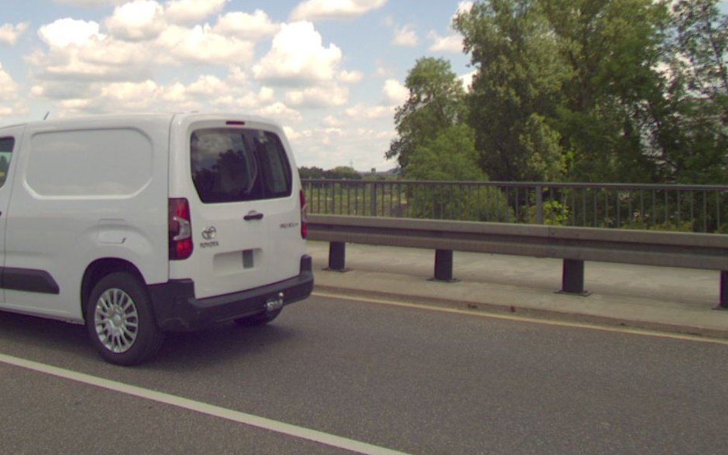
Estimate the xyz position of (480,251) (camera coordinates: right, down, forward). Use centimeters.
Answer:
(114, 22, 821)

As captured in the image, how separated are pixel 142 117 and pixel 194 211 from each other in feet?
2.80

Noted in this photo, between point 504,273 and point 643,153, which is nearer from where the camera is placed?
point 504,273

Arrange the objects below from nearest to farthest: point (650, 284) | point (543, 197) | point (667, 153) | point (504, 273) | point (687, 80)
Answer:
point (650, 284), point (504, 273), point (543, 197), point (687, 80), point (667, 153)

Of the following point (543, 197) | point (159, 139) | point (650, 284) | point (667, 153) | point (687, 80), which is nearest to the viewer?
point (159, 139)

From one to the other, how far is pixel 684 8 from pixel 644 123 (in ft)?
21.1

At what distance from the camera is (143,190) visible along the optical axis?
5127 millimetres

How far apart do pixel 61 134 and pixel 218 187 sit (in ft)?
5.48

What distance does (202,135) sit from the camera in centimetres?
494

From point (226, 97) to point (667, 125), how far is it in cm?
3692

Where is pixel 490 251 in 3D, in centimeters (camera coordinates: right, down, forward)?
(122, 22, 814)

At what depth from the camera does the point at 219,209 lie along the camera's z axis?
478cm

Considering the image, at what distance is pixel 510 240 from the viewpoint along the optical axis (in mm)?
8049

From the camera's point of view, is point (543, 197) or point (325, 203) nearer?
point (325, 203)

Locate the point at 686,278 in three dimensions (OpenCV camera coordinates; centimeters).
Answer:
(348, 51, 939)

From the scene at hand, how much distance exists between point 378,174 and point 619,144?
36.0 metres

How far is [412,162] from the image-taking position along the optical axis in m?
5.77

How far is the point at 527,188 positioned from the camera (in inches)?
429

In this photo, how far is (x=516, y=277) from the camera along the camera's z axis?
9145 mm

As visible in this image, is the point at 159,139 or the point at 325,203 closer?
the point at 325,203

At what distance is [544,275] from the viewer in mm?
9519

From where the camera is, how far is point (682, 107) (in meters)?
33.0

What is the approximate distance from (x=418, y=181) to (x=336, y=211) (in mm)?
1253
